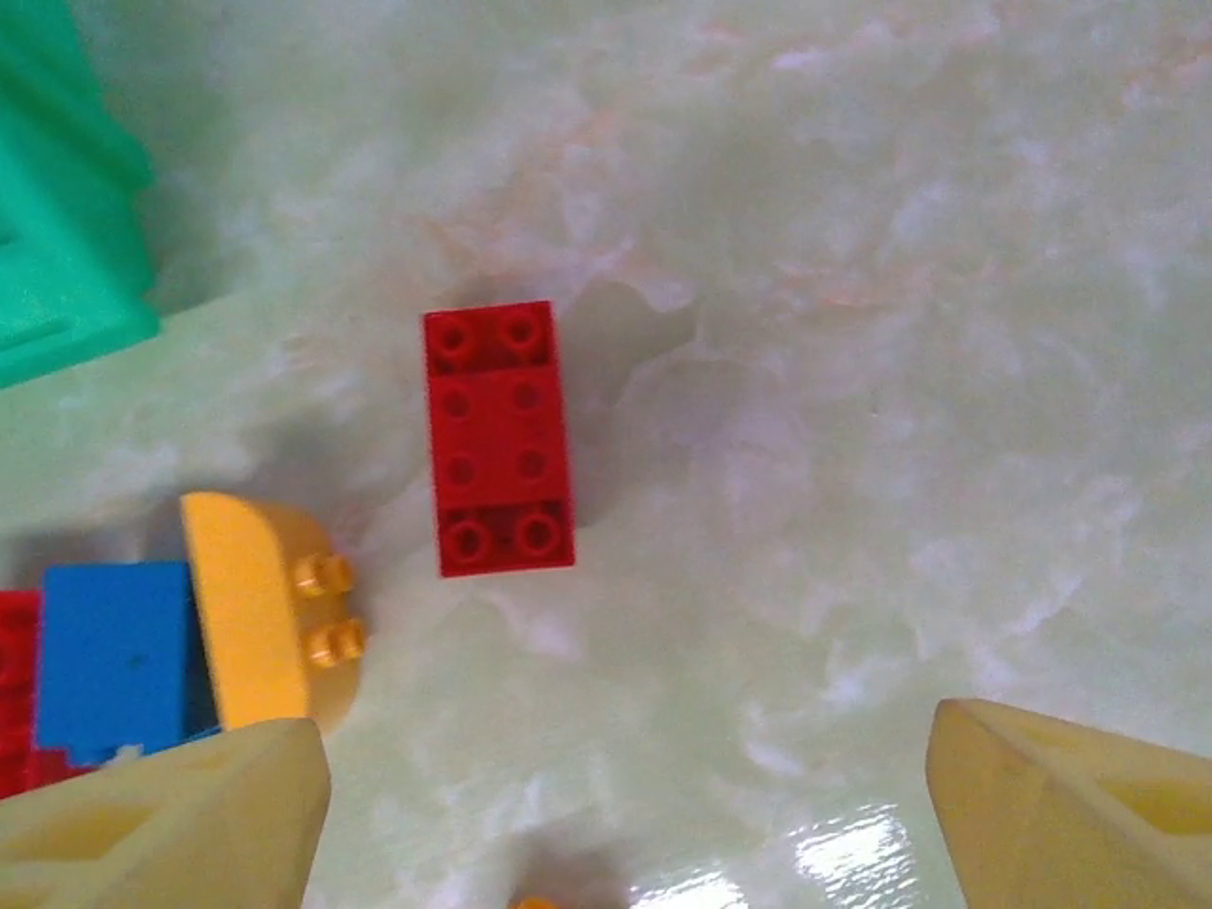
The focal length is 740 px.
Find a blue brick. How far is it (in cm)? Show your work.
Location: (124, 680)
Opposite edges: (120, 565), (126, 745)
Span in pixels = √((126 - 120)² + (745 - 565)²) = 180 px
Real span ≈ 3.8 cm
Depth = focal length × real span / span in pixels = 740 × 3.8 / 180 = 15.6 cm
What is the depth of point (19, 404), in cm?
19.7
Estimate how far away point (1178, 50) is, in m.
0.202
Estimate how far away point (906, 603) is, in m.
0.185
